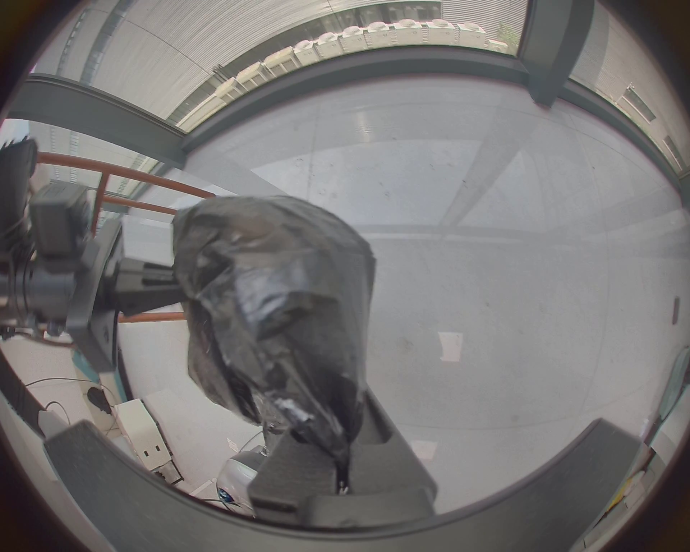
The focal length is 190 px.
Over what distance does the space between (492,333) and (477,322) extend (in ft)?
0.143

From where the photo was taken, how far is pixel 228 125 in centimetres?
53.2

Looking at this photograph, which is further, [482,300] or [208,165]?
[208,165]

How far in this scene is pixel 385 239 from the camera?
1.267 ft

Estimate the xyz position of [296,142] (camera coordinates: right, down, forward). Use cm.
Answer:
(-13.5, -39.1, 46.0)

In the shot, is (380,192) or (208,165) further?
(208,165)

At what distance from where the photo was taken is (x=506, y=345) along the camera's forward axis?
0.297m

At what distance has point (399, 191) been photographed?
1.228ft

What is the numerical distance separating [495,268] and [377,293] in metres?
0.251

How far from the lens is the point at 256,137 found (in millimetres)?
513

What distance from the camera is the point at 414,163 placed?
0.360 m

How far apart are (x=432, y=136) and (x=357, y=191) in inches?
8.93

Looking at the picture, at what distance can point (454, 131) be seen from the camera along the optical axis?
324 millimetres

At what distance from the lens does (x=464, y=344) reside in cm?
33.0

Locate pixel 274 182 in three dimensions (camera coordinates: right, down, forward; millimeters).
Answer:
(-198, -274, 482)

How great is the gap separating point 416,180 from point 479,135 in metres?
0.208

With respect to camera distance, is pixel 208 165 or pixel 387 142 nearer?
pixel 387 142

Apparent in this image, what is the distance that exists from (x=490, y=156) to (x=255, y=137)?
70.1 cm

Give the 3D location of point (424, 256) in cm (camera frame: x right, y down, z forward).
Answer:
(16.5, -4.5, 36.0)

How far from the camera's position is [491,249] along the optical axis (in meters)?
0.313

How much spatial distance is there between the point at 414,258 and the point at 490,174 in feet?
0.849
